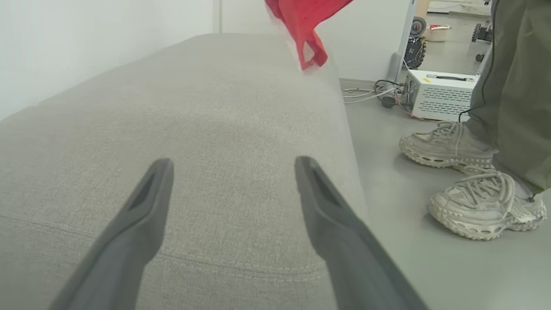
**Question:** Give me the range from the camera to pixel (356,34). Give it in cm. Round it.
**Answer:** Roughly 148cm from the viewpoint.

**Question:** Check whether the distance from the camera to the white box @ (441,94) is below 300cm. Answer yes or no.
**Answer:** Yes.

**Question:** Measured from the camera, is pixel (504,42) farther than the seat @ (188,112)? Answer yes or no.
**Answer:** Yes.

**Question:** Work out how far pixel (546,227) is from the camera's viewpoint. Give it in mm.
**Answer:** About 795mm from the camera.

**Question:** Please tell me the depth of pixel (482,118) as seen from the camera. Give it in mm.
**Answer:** 896mm or so.

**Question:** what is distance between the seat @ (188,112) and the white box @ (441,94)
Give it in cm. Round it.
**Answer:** It's about 118cm.

